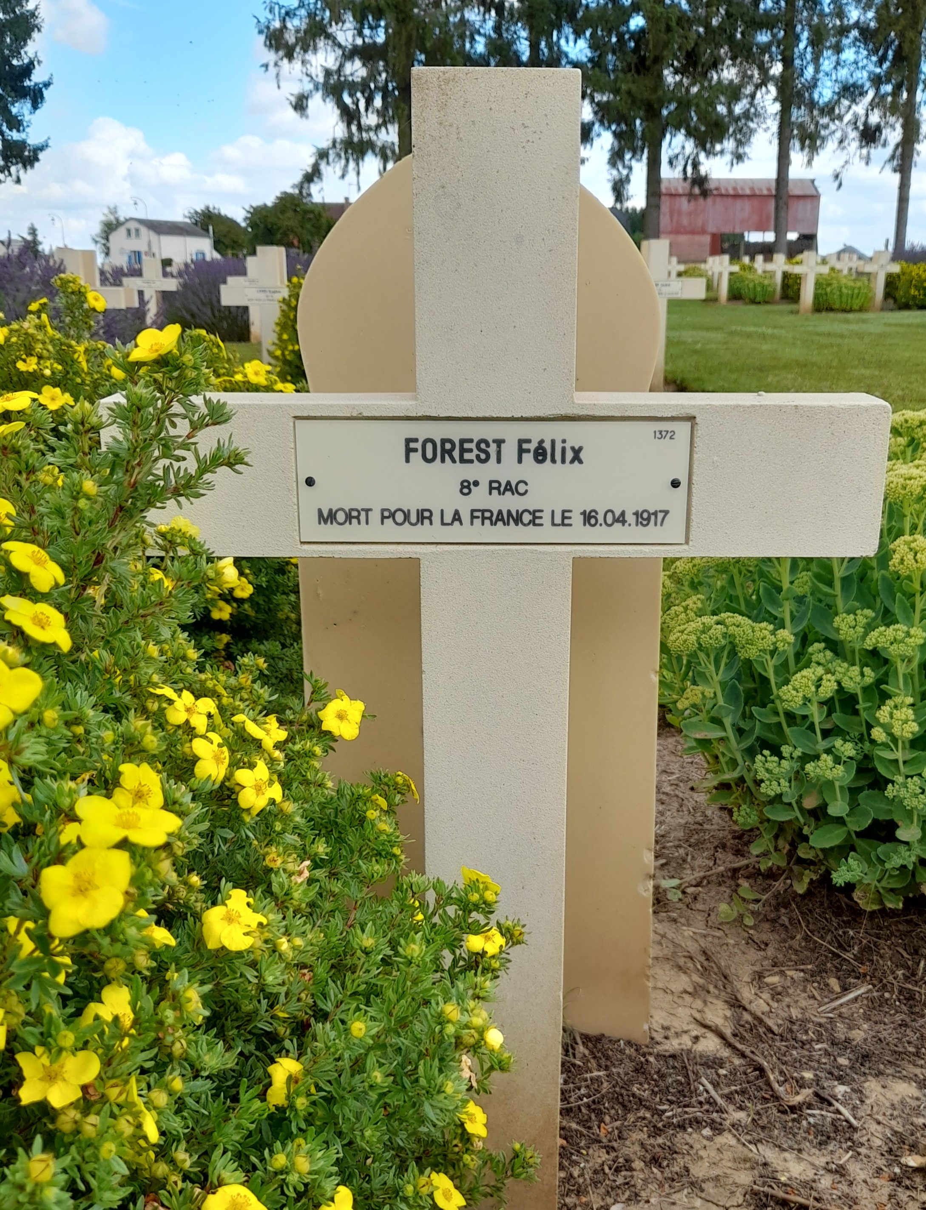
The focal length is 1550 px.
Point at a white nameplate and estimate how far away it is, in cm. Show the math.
Location: (495, 480)
Edge pixels: (299, 480), (687, 480)
Span in the image = 687 - 299 = 388 px
Physical span ≈ 24.8 cm
Depth = focal length · physical span / span in the image = 1550 · 24.8 / 388 = 99.1 cm
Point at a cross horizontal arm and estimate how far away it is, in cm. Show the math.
Location: (731, 474)
Edge pixels: (190, 508), (881, 470)
Span in the image = √((881 - 190)² + (508 - 470)²) = 692 px
Physical span ≈ 44.3 cm
Depth = focal length · physical span / span in the image = 1550 · 44.3 / 692 = 99.2 cm
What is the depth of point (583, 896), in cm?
101.8
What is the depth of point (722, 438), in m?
0.990
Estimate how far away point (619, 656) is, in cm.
101.0
